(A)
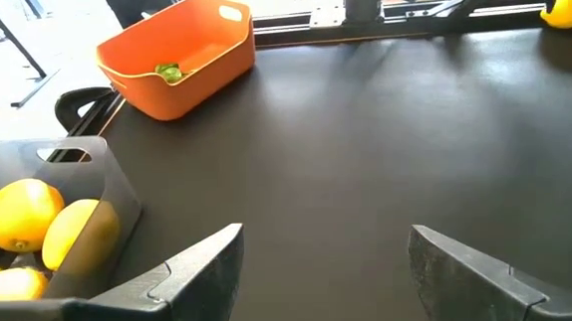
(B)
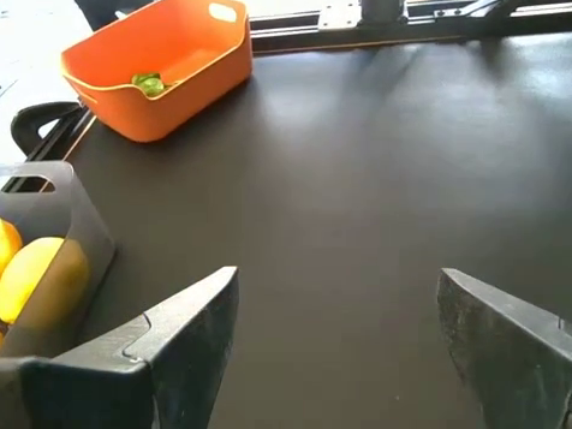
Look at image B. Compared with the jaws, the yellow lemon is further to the left in the image.
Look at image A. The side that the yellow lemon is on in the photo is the left.
